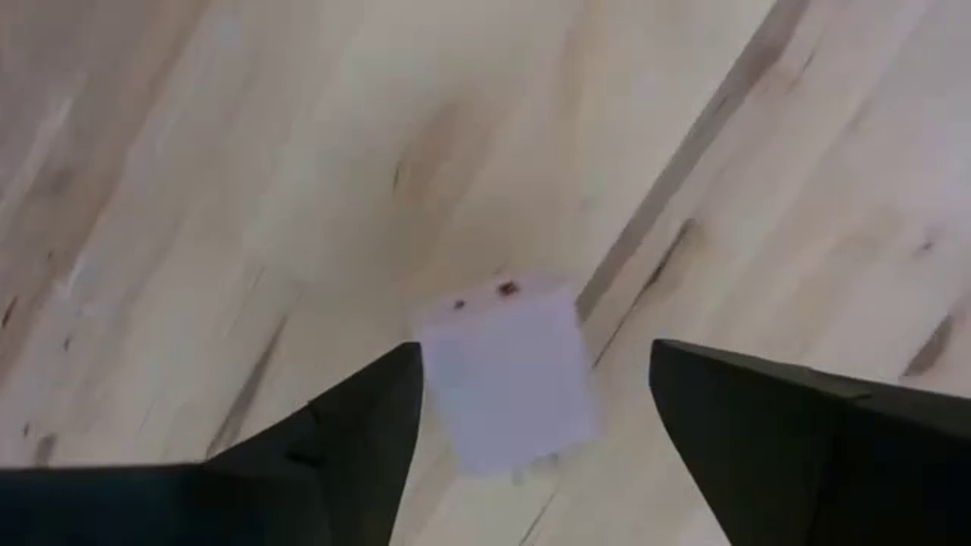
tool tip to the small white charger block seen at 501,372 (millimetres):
13
